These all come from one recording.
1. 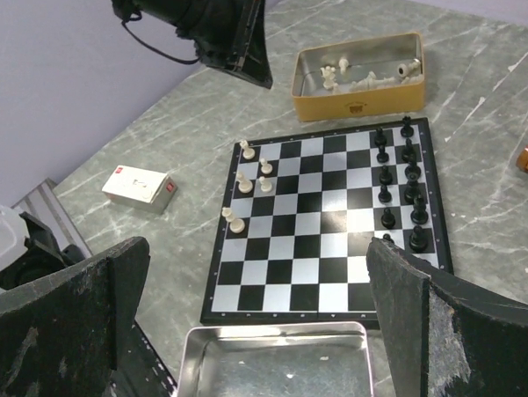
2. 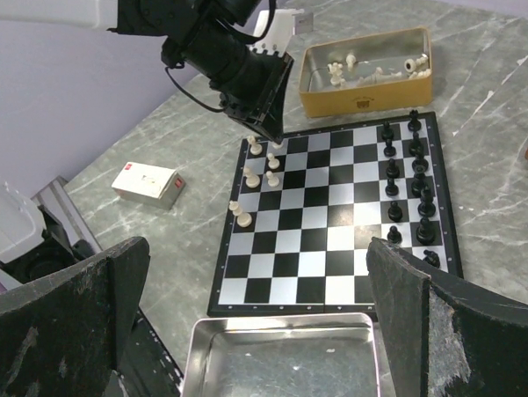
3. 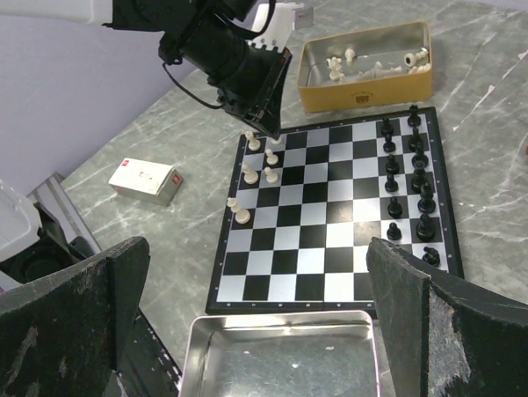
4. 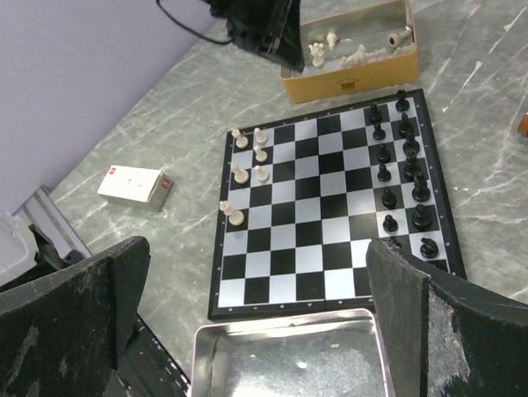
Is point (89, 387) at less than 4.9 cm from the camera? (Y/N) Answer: N
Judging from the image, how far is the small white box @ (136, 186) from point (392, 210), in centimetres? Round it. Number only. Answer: 37
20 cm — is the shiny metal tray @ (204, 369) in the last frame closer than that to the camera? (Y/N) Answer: N
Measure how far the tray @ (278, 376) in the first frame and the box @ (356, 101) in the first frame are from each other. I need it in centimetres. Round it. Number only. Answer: 38
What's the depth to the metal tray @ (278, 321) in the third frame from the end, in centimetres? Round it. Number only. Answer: 41
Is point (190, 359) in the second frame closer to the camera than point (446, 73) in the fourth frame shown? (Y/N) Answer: Y
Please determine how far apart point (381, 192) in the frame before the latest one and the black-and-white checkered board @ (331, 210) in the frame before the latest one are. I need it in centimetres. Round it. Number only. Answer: 6
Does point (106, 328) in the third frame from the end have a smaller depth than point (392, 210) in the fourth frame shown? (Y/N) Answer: Y
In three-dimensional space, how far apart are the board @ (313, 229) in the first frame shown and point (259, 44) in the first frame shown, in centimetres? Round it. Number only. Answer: 23
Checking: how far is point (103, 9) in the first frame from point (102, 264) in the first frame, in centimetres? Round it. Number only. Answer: 67
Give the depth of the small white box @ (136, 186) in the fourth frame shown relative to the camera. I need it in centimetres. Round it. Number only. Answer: 58
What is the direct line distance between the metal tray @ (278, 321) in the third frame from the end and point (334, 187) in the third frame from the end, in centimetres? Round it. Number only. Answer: 18
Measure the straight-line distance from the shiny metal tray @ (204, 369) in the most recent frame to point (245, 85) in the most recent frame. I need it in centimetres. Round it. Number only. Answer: 44
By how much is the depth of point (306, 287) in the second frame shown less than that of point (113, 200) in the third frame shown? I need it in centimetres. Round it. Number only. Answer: 21
